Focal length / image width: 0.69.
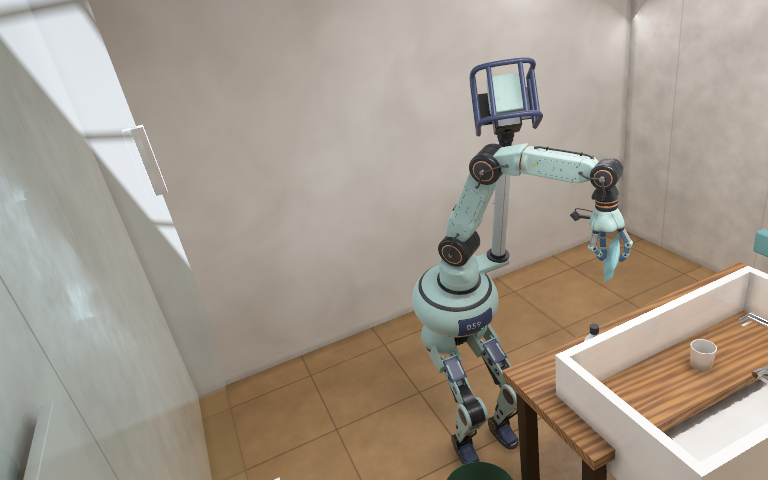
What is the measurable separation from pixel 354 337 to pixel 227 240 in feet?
3.22

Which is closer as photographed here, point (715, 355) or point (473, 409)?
point (715, 355)

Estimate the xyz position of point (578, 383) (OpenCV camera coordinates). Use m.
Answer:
(0.522, 0.385, 1.437)

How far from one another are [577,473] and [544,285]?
1.37m

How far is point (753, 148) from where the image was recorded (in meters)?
2.74

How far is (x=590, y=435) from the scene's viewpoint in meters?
1.43

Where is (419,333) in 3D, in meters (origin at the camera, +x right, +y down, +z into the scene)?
(0.208, 0.547, 3.130)

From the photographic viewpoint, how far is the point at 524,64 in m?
3.00

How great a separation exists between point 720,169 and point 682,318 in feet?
5.68

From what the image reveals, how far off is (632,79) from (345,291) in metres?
2.19

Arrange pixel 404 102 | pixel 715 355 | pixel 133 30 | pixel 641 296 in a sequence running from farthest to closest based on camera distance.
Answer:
1. pixel 641 296
2. pixel 404 102
3. pixel 133 30
4. pixel 715 355

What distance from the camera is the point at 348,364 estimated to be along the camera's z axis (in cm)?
298.9

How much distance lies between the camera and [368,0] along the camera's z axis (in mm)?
2527

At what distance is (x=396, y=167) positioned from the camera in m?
2.92

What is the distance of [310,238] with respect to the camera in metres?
2.87

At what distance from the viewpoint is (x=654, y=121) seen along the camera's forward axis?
324.9 centimetres

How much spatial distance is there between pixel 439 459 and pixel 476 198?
49.40 inches

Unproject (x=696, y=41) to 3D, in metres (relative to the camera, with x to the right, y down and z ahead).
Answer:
(1.657, -1.052, 2.836)

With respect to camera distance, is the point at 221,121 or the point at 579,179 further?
the point at 221,121

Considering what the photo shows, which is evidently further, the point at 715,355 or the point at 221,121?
the point at 221,121

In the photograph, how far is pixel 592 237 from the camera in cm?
152.0

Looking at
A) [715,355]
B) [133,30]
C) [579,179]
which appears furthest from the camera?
[133,30]

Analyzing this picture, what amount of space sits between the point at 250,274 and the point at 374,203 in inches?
30.13
